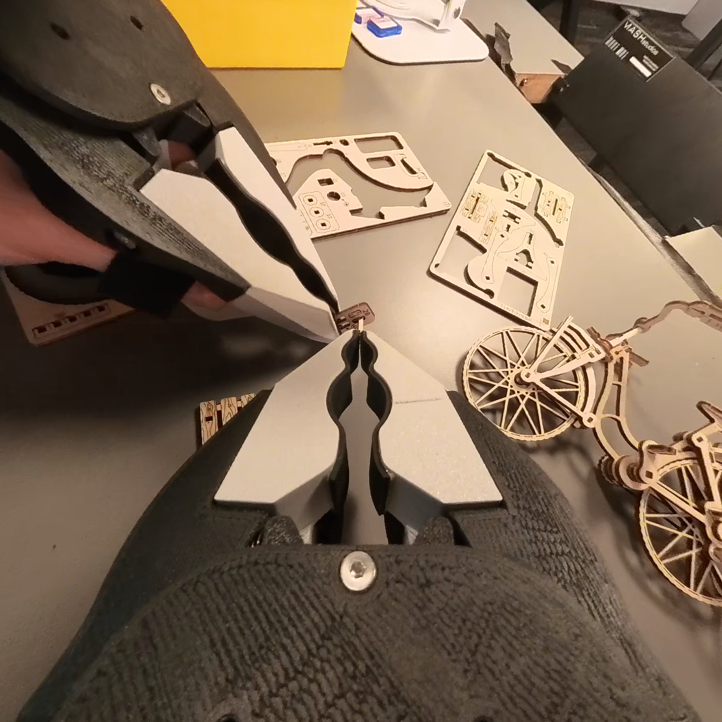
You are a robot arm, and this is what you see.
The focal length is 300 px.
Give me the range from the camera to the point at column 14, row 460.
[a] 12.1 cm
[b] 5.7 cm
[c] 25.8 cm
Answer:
a
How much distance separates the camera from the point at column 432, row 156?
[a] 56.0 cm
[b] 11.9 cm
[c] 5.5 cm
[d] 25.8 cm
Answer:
d
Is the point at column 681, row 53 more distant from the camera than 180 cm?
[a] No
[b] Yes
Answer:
b
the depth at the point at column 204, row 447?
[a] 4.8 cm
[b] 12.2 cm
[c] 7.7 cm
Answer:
c
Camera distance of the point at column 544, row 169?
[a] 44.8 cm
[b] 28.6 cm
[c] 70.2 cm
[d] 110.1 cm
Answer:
b
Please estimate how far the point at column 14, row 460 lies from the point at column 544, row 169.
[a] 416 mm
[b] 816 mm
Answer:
a
